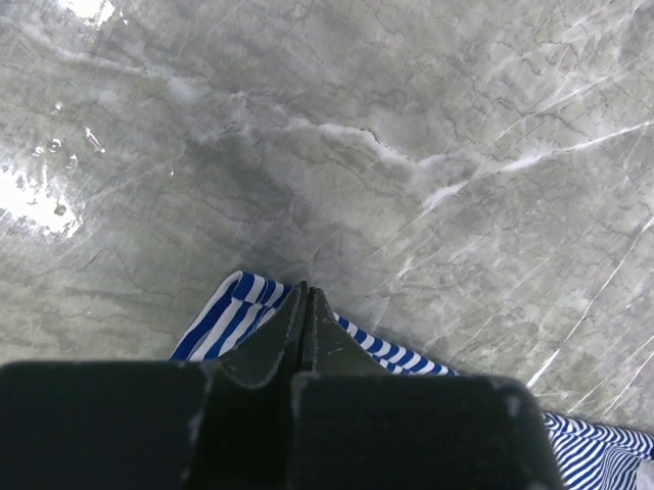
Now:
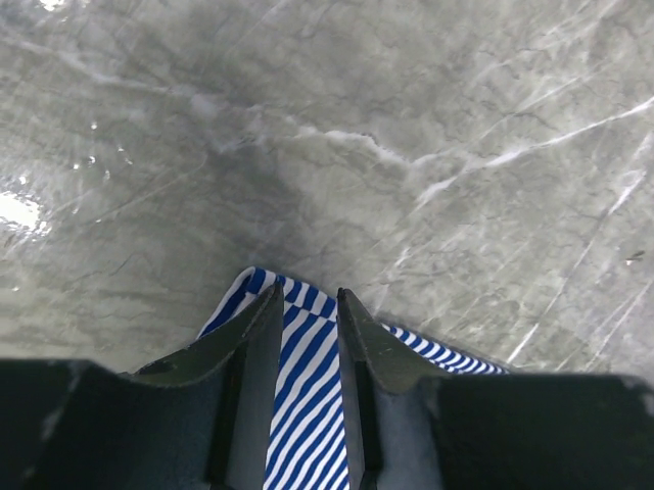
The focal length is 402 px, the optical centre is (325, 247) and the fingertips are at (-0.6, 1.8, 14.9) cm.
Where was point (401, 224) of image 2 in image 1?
[404, 231]
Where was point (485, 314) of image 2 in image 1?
[499, 336]
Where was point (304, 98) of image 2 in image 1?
[294, 86]
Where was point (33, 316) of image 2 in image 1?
out of view
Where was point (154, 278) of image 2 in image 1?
[127, 277]
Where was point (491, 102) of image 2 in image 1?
[507, 100]
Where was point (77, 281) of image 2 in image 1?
[41, 276]
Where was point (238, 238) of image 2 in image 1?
[221, 238]
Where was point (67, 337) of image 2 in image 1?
[30, 337]
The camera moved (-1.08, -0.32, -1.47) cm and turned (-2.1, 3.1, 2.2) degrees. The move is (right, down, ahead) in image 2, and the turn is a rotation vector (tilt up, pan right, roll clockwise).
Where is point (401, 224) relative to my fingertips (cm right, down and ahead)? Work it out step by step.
In image 1: (404, 231)
Lens distortion: small
Corrected for the turn = (404, 231) rotated by (2.1, -3.1, -2.2) degrees = (381, 214)
Parallax in x = 381 - 401 = -20 px
Pixels from centre = 381 - 325 = 56 px
Depth = (focal length * move right - pixels from centre * move ahead) / parallax = (402 * (-1.08) - 56 * (-1.47)) / (-20) = (-434.16 - (-82.32)) / (-20) = -351.84 / (-20) = 17.6 cm
Right of the camera = (x - centre x) * depth / focal length = (401 - 325) * 17.6 / 402 = 3.3 cm
Down from the camera = (y - centre y) * depth / focal length = (224 - 247) * 17.6 / 402 = -1.0 cm
From the fingertips = (right, down, depth) - fingertips = (3.3, -1.0, 17.6) - (-0.6, 1.8, 14.9) = (3.9, -2.8, 2.7) cm
Between the fingers? no
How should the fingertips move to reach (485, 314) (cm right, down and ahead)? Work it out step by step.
In image 1: (499, 336)
Lens distortion: small
Corrected for the turn = (499, 336) rotated by (2.1, -3.1, -2.2) degrees = (476, 313)
Parallax in x = 476 - 485 = -9 px, too small to triangulate
Depth ~ 22.8 cm
Right of the camera ~ 9.2 cm
Down from the camera ~ 3.9 cm
From the fingertips = (right, down, depth) - fingertips = (9.2, 3.9, 22.8) - (-0.6, 1.8, 14.9) = (9.8, 2.1, 7.9) cm
Between the fingers? no
